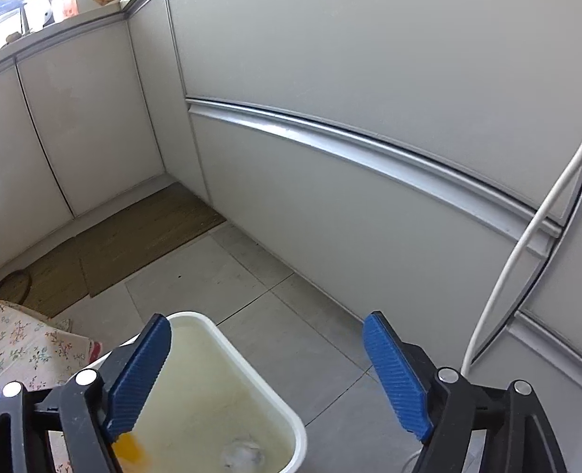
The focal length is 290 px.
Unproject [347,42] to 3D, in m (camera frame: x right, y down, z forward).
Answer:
(0.062, -0.201, 0.249)

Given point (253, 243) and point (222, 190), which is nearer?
point (222, 190)

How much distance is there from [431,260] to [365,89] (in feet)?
0.665

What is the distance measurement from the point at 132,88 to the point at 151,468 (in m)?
1.041

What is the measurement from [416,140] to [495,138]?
8.3cm

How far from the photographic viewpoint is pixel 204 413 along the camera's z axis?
1.372 feet

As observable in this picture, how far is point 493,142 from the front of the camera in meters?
0.192

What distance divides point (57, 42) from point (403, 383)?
42.38 inches

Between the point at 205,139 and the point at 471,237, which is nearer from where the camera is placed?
the point at 471,237

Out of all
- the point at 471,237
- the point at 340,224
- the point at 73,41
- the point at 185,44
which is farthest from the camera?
the point at 73,41

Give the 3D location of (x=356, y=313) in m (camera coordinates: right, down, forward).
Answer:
(0.118, 0.136, 0.493)

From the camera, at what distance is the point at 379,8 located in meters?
0.200

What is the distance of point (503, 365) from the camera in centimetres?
26.4

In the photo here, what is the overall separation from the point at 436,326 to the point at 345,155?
253 mm

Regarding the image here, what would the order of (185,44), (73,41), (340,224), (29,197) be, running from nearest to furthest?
(340,224) → (185,44) → (73,41) → (29,197)

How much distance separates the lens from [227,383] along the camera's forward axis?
1.295 ft

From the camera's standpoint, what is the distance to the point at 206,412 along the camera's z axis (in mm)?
419

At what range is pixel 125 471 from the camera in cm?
23.1

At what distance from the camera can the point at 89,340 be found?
0.364 metres

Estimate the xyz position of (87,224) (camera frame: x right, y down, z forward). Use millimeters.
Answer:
(-761, -48, 893)

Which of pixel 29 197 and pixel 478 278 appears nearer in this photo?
pixel 478 278

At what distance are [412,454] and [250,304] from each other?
0.469 m

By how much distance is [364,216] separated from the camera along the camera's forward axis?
14.34 inches
